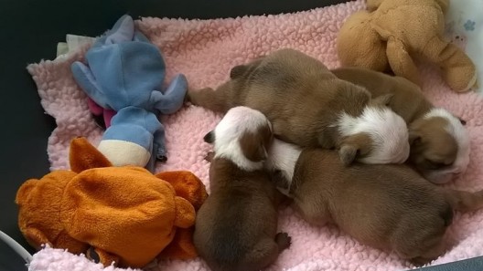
Give me the width of the orange stuffed toy at [111, 211], please.
A. 0.164 m B. 0.028 m C. 0.051 m D. 0.092 m
D
How much length does the orange stuffed toy at [111, 211] have?
A. 0.077 m B. 0.769 m C. 0.166 m D. 0.357 m
C
What depth does the camera see the orange stuffed toy at [111, 211] at?
A. 0.817 m B. 1.287 m
A
